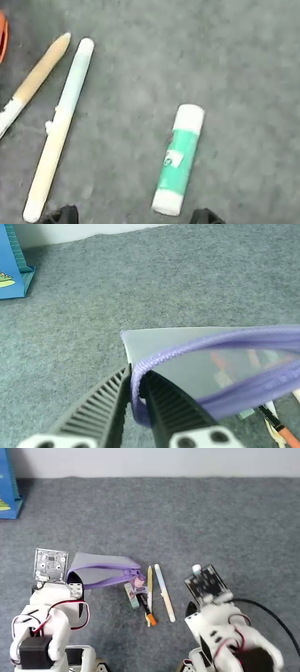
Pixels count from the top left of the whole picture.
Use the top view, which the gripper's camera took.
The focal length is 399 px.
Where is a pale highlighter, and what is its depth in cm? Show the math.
Pixel: (57, 130)
Opposite edges: (27, 221), (85, 38)
Size in pixels = sqrt((85 - 27)**2 + (221 - 38)**2) = 192 px
Physical size ~ 14.4 cm
Depth = focal length * physical size / size in pixels = 399 * 14.4 / 192 = 29.9 cm
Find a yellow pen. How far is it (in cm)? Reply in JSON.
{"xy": [33, 87], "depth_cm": 28.5}
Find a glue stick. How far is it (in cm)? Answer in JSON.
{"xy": [179, 159], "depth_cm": 28.1}
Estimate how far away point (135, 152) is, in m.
0.294
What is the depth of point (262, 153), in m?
0.315
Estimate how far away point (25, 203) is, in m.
0.268
